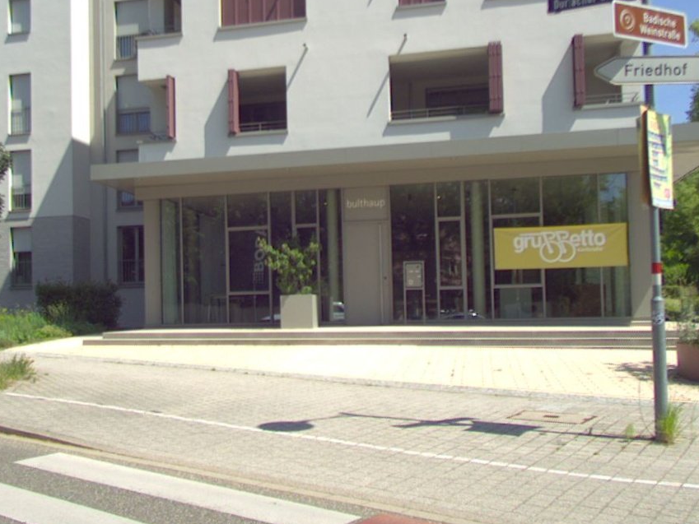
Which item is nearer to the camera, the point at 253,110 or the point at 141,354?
the point at 141,354

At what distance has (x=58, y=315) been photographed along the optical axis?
24933 mm

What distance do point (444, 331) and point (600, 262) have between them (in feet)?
15.5

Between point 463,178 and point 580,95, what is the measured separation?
3.24 m

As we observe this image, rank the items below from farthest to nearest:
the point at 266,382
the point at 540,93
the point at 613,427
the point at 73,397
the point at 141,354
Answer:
the point at 540,93, the point at 141,354, the point at 266,382, the point at 73,397, the point at 613,427

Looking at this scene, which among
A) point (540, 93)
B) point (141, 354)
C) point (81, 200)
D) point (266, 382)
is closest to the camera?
point (266, 382)

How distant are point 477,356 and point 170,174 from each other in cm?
920

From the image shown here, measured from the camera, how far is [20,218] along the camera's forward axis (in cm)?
2960

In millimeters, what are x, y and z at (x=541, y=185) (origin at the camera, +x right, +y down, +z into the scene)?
(4576, -1795, 20716)

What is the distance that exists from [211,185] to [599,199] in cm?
1111

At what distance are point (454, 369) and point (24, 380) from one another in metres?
6.91

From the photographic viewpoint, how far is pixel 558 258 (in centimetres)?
2051

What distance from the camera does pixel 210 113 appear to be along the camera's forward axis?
2193cm

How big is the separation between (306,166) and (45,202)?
1406 centimetres

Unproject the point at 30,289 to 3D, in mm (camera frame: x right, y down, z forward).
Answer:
(-11939, 970, 29496)

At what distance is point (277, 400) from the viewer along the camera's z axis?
10423 mm

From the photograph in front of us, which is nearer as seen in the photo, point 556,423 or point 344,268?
point 556,423

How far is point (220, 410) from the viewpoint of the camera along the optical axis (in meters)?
9.67

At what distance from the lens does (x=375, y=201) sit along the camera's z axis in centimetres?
2125

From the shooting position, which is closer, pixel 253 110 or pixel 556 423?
pixel 556 423

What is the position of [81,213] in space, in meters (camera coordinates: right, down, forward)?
(-10.14, -1.80, 30.15)

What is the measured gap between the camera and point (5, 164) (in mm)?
24152

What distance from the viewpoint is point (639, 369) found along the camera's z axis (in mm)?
13606
